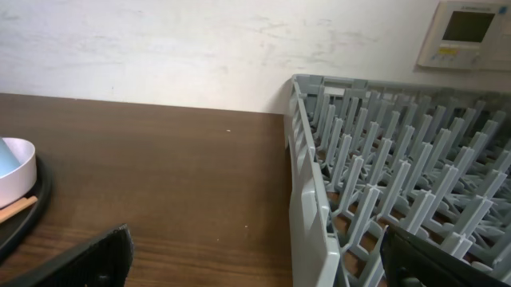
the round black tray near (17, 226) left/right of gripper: Left.
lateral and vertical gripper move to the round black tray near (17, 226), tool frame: Left 0.269 m and down 0.137 m.
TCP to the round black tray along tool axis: 0.152 m.
